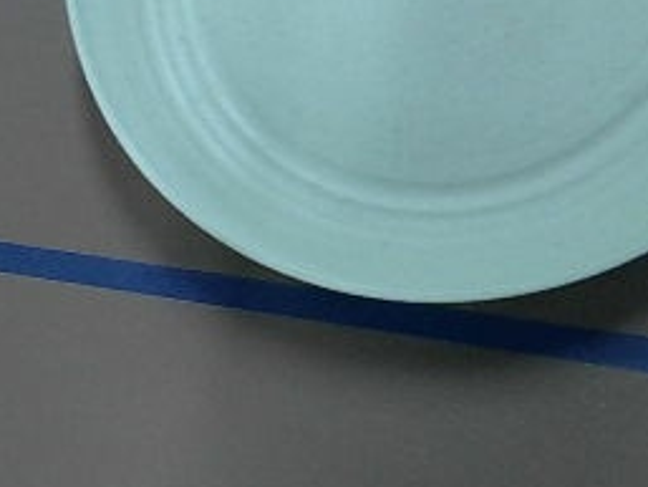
- Give me the range from the camera to the point at (182, 447).
- 14.3 in
- From this vantage point, how far off is the point at (460, 306)?
- 14.2 in
- Range to the point at (255, 278)?
- 14.6 in
- Range to the point at (1, 119)?
- 15.4 in
